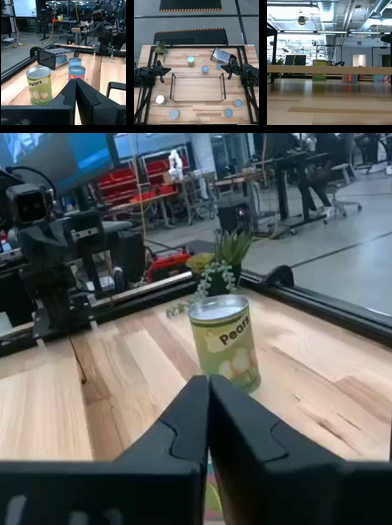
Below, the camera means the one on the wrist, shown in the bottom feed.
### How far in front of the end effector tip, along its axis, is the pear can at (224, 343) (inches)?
9.9

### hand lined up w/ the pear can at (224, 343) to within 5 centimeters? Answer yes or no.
no

